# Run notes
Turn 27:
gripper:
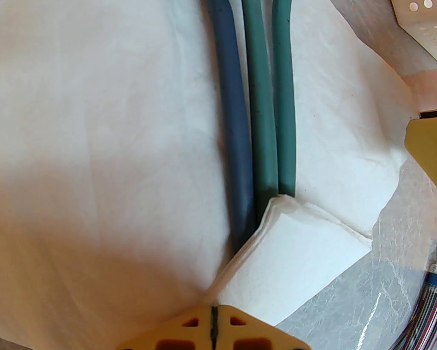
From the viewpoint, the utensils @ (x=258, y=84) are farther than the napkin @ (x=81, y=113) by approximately 2.1 cm.
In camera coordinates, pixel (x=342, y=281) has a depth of 13.8 cm.
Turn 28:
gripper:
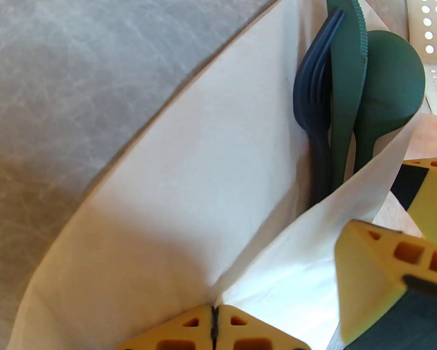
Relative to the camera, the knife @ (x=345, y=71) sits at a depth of 8.6 cm.
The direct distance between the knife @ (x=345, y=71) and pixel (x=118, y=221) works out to 8.5 cm.
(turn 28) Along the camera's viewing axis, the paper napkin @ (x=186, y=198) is 7.4 cm out.
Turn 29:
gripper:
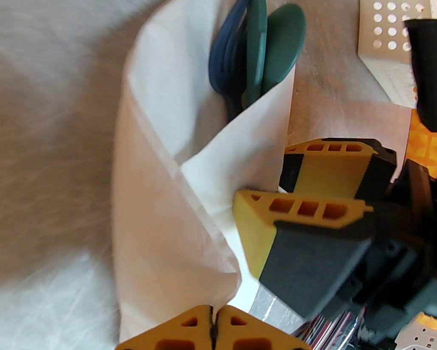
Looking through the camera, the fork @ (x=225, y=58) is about 11.5 cm away.
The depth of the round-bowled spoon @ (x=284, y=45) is 10.3 cm.
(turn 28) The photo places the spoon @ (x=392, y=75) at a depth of 8.2 cm.
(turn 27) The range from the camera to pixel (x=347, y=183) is 12.9 cm.
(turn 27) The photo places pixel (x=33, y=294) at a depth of 6.2 cm.
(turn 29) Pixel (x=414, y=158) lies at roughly 59.7 cm from the camera.
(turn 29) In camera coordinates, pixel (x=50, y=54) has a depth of 7.4 cm.
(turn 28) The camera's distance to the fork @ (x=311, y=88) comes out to 9.1 cm.
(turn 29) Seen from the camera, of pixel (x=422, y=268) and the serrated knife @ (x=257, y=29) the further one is the serrated knife @ (x=257, y=29).
